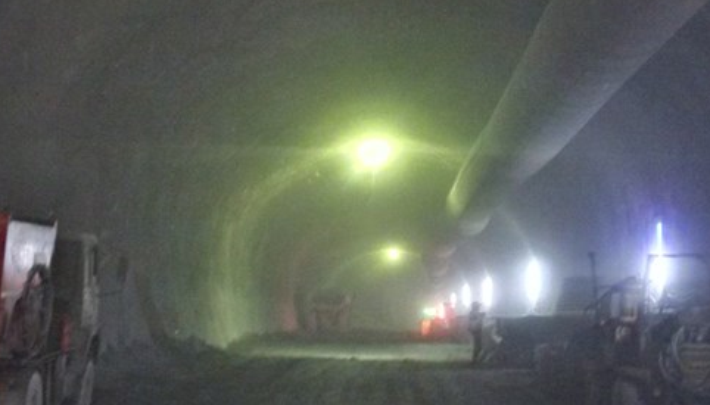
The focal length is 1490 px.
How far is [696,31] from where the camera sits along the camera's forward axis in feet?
64.9

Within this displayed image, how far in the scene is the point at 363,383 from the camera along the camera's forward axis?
27.6 metres

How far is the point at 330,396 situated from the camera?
24112mm

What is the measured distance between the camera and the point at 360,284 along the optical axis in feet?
244

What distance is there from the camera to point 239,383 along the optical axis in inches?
1070

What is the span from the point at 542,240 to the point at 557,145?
16.9 m

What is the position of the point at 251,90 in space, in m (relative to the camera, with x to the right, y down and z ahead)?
(-1.93, -2.08, 27.58)

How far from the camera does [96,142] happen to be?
959 inches

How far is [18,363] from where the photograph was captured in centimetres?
1541

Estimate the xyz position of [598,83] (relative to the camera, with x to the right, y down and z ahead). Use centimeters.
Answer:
(304, -149, 1852)

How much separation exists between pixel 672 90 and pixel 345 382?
8.83 metres

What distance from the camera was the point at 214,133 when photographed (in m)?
29.9

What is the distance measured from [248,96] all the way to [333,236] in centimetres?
3003

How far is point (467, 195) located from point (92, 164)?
14.5 m

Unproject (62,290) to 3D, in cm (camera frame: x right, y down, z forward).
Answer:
(-354, 107, 1802)

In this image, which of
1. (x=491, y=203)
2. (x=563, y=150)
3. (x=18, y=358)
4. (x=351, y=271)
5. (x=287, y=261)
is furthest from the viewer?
(x=351, y=271)

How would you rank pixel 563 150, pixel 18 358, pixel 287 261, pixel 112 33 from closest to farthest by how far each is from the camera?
pixel 18 358 → pixel 112 33 → pixel 563 150 → pixel 287 261

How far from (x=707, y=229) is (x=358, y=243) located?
124 ft

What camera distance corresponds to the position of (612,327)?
69.8ft

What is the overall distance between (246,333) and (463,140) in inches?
589

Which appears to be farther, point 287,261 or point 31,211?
point 287,261

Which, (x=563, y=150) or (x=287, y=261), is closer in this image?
(x=563, y=150)

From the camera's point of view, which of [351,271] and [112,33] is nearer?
[112,33]
